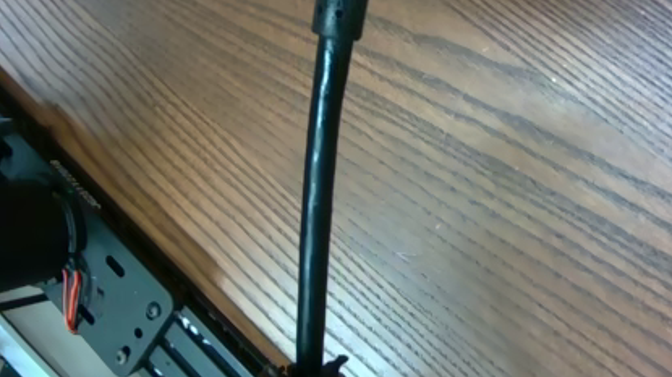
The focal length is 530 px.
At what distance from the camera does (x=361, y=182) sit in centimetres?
26.8

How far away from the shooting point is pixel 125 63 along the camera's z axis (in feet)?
1.043

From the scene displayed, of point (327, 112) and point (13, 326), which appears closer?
point (327, 112)

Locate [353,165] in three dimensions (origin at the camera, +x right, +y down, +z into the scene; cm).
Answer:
(0.9, -1.1, 26.9)

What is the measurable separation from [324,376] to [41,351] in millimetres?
1809

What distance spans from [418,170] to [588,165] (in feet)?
0.243

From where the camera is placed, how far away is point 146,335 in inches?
11.52

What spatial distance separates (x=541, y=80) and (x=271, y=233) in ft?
0.509

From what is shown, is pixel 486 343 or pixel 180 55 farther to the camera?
pixel 180 55

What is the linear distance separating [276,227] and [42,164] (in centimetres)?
15.1

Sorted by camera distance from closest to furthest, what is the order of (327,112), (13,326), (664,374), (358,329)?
(327,112), (664,374), (358,329), (13,326)

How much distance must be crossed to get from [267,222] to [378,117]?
0.084 m

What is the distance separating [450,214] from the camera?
0.253 meters

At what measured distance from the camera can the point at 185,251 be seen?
31.2cm

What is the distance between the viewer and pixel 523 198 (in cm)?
24.1

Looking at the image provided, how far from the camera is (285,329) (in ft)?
0.954

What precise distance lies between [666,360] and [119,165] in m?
0.307

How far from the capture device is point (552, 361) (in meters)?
0.240

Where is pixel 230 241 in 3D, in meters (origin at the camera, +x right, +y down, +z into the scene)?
(-0.061, 0.031, 0.300)

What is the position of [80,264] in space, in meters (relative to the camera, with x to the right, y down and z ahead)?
(-0.152, 0.045, 0.303)

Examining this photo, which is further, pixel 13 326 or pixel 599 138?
pixel 13 326

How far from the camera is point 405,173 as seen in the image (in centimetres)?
26.0

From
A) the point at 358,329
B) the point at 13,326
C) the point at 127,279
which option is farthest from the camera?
the point at 13,326
